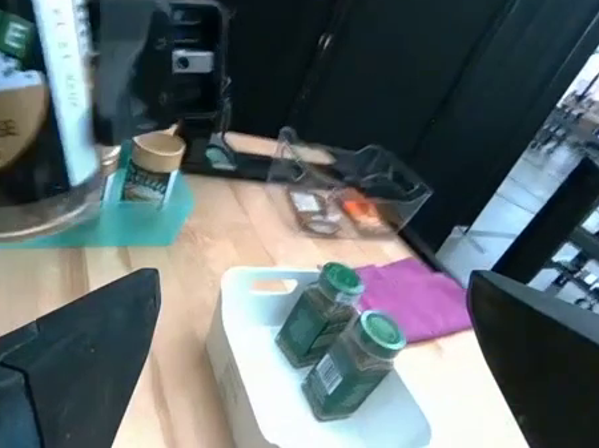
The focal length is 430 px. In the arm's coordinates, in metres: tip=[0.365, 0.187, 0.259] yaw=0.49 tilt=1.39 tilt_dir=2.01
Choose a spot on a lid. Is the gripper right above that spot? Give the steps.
Lid: pixel (381, 334)
Where the gripper would land: below the image
Gap right in the image ≈ 0.135 m
Gap up in the image ≈ 0.175 m
Image right, in the arm's axes = (cos(yaw), sin(yaw)) = (cos(0.49), sin(0.49)) = (0.882, 0.471)
Image up, in the arm's axes = (-sin(yaw), cos(yaw)) = (-0.471, 0.882)
Move = gap right * image right + gap up * image up = 0.135 * (0.882, 0.471) + 0.175 * (-0.471, 0.882) = (0.037, 0.218) m
Goal = tip + move = (0.365, 0.187) + (0.037, 0.218) = (0.402, 0.405) m
Distance to move = sqrt(0.037^2 + 0.218^2) = 0.221 m
Lined up (within 0.02 m)? 0.221 >= 0.02, so no
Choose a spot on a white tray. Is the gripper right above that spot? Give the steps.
White tray: pixel (257, 322)
Where the gripper would land: below the image
Gap right in the image ≈ 0.050 m
Gap up in the image ≈ 0.252 m
Image right, in the arm's axes = (cos(yaw), sin(yaw)) = (cos(0.49), sin(0.49)) = (0.882, 0.471)
Image up, in the arm's axes = (-sin(yaw), cos(yaw)) = (-0.471, 0.882)
Move = gap right * image right + gap up * image up = 0.050 * (0.882, 0.471) + 0.252 * (-0.471, 0.882) = (-0.075, 0.246) m
Goal = tip + move = (0.365, 0.187) + (-0.075, 0.246) = (0.290, 0.433) m
Distance to move = sqrt((-0.075)^2 + 0.246^2) = 0.257 m
Lined up (within 0.02 m)? 0.257 >= 0.02, so no
